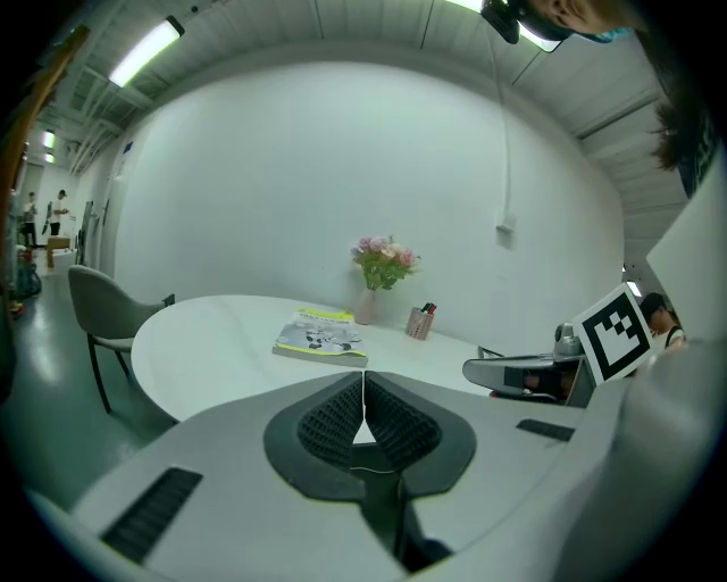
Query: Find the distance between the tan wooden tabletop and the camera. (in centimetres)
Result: not found
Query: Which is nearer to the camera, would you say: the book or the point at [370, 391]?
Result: point at [370, 391]
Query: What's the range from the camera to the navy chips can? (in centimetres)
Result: not visible
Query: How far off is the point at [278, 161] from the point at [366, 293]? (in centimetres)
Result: 74.7
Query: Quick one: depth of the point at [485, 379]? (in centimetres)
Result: 14.7
